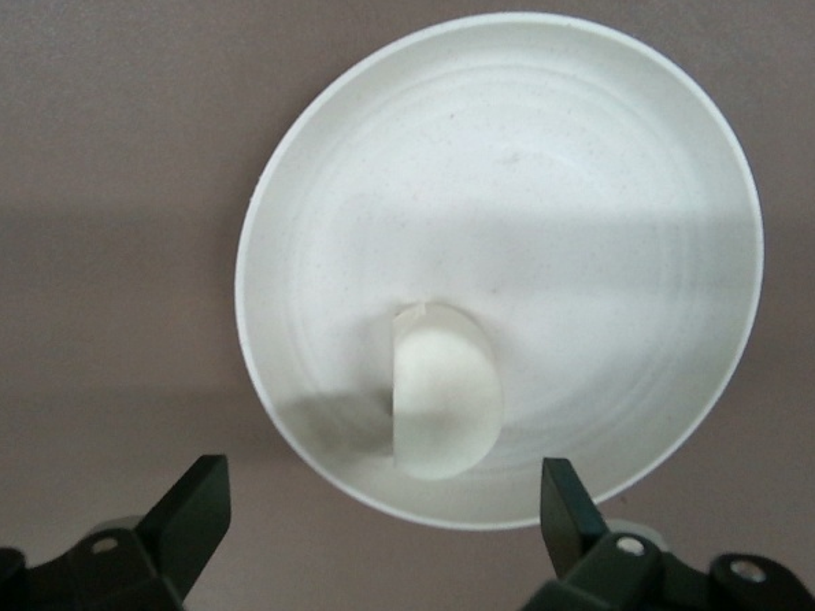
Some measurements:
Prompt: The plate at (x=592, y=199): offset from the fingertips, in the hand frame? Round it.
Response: Right: 8cm, up: 9cm, forward: 5cm

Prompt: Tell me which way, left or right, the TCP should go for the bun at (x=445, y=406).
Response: Right

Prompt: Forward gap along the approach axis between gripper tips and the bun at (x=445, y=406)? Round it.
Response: 3cm

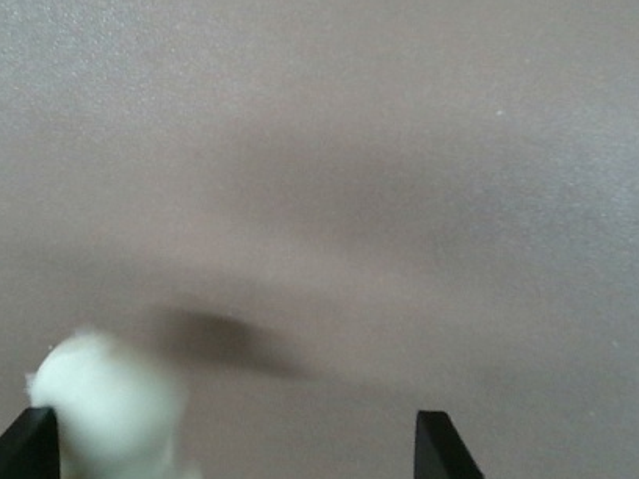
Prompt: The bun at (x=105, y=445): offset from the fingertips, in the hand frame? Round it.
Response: Left: 3cm, up: 1cm, back: 1cm

